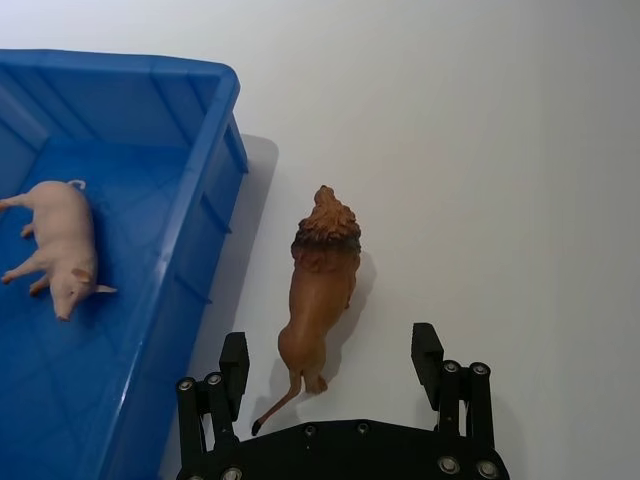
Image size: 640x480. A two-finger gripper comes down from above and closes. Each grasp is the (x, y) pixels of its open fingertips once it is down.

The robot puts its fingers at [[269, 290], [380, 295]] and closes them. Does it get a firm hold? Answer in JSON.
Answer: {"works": true}

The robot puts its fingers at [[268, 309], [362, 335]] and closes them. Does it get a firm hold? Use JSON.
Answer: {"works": true}

